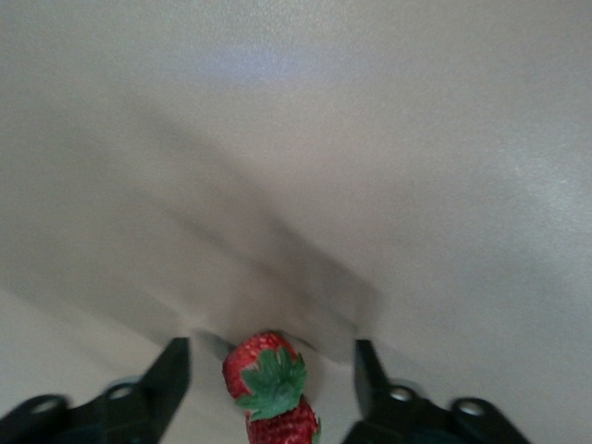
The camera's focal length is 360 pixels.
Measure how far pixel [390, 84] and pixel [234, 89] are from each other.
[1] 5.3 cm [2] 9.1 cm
1
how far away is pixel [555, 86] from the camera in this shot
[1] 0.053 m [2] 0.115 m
2
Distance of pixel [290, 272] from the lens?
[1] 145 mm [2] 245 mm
1
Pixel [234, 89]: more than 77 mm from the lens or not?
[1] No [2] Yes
2
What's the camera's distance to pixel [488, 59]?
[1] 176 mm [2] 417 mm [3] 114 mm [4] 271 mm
3
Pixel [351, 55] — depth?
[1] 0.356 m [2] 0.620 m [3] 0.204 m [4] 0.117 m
4
